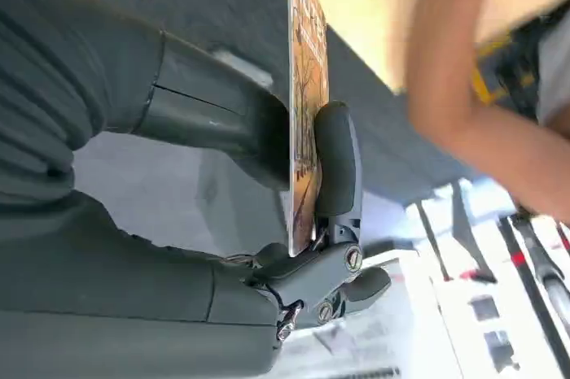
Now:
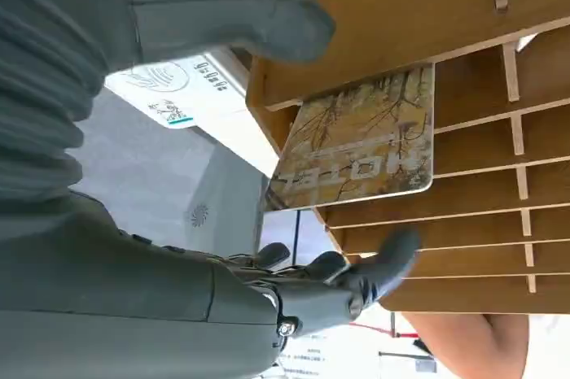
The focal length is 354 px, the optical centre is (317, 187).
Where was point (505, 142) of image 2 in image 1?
out of view
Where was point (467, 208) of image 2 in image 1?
out of view
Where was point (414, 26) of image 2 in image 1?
out of view
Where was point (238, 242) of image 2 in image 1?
[258, 206]
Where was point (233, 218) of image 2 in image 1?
[245, 182]
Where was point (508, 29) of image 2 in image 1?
out of view
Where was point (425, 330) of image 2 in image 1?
[493, 157]
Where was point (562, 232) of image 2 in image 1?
out of view
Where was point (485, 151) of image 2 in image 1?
out of view
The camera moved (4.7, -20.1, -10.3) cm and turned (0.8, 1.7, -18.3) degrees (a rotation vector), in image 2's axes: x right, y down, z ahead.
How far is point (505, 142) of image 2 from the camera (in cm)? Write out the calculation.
Same point in image 1: out of view, so can't triangulate
Depth ≈ 14.6 cm
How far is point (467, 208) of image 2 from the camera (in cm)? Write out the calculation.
Same point in image 1: out of view, so can't triangulate
Depth ≈ 16.7 cm
